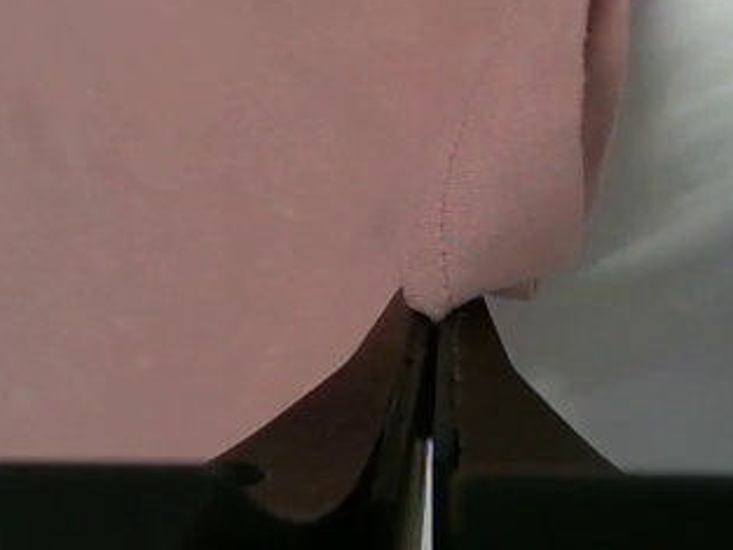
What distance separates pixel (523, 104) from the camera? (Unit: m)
Somewhere near 0.156 m.
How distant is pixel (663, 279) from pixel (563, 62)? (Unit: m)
0.043 m or so.
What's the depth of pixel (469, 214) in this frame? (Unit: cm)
15.3 cm, roughly.
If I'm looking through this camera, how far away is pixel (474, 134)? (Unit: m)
Around 0.159 m.
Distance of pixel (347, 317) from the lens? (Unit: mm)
That's 184 mm.
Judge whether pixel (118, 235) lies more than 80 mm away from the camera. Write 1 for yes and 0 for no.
1
